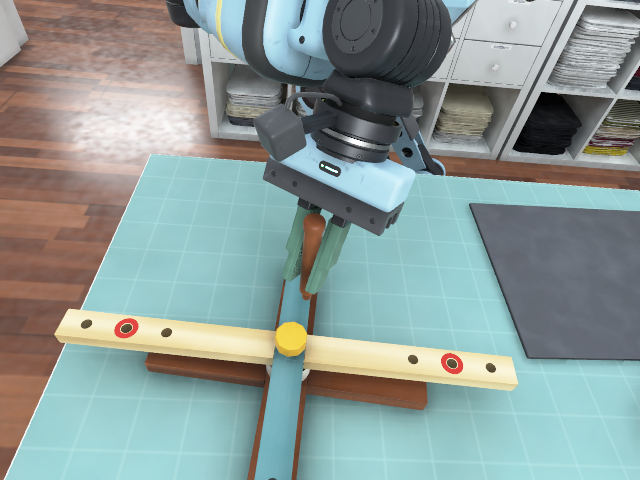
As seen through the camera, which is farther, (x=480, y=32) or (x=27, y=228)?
(x=480, y=32)

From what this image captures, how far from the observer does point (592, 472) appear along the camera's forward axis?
16.95 inches

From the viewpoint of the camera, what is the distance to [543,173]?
6.843 ft

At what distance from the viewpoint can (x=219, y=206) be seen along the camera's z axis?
63.7cm

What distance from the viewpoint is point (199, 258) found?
1.864 ft

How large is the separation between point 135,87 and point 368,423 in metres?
2.337

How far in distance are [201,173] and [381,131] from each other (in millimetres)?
448

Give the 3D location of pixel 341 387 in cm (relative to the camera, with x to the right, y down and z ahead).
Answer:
(2.3, 15.5, 44.6)

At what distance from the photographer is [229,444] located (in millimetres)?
418

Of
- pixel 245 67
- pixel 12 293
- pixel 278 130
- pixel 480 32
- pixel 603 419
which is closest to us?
pixel 278 130

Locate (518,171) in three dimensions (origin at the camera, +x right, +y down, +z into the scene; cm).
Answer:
(97.3, -33.6, 207.8)

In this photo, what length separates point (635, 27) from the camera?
1.672 m

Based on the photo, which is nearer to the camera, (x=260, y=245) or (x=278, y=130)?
(x=278, y=130)

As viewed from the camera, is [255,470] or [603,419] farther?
[603,419]

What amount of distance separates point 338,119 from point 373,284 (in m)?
0.307

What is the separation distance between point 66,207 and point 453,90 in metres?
1.834

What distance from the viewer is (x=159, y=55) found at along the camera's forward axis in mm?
2536

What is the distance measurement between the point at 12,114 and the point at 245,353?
223.7 cm

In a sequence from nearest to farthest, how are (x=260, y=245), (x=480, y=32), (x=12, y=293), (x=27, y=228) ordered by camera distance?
(x=260, y=245) → (x=12, y=293) → (x=27, y=228) → (x=480, y=32)

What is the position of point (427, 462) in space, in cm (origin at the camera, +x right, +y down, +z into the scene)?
(10.7, 22.2, 42.3)

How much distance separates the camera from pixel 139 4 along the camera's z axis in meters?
3.010

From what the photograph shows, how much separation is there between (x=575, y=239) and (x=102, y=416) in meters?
0.674

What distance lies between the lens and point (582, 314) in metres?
0.555
